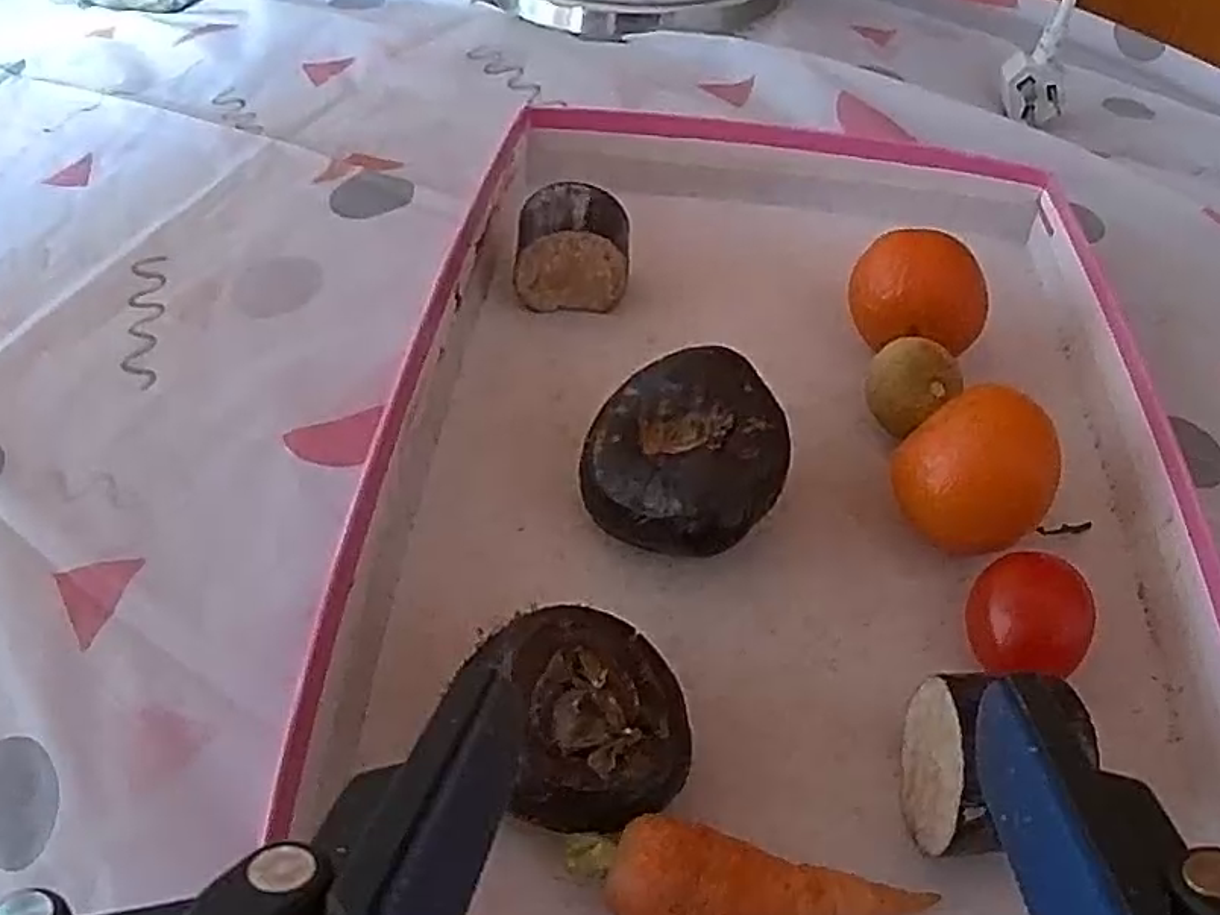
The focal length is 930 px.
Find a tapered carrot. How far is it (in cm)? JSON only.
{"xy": [753, 883], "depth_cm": 14.7}
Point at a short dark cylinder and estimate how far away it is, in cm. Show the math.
Location: (571, 248)
Opposite edges: (571, 181), (571, 311)
Size in pixels = 311 − 181 = 130 px
Physical size ≈ 3.7 cm
Distance from the camera = focal length × physical size ÷ size in pixels = 930 × 3.7 ÷ 130 = 26.5 cm
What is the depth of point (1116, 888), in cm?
7.0
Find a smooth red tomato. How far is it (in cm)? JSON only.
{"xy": [1032, 613], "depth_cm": 18.9}
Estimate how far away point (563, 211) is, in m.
0.251
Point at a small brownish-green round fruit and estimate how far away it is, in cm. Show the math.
Location: (912, 383)
Opposite edges: (869, 412), (945, 347)
Size in pixels = √((945 − 869)² + (412 − 347)²) = 100 px
Physical size ≈ 2.6 cm
Distance from the camera = focal length × physical size ÷ size in pixels = 930 × 2.6 ÷ 100 = 24.2 cm
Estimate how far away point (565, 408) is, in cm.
23.9
